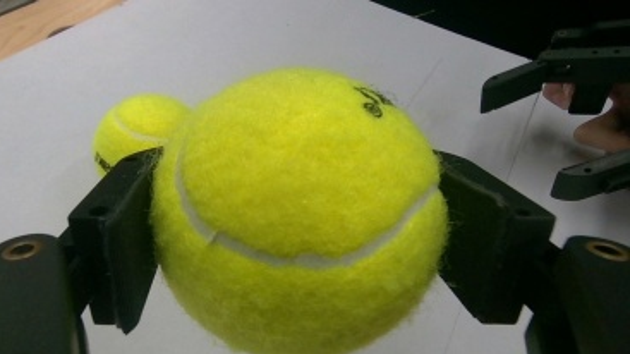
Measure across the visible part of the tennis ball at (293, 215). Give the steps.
True size ≈ 6.7 cm
Endpoints: (157, 240), (439, 189)
Apparent size = √((439 - 157)² + (240 - 189)²) = 287 px
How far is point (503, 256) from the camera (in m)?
0.078
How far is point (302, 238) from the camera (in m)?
0.074
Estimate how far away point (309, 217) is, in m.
0.073
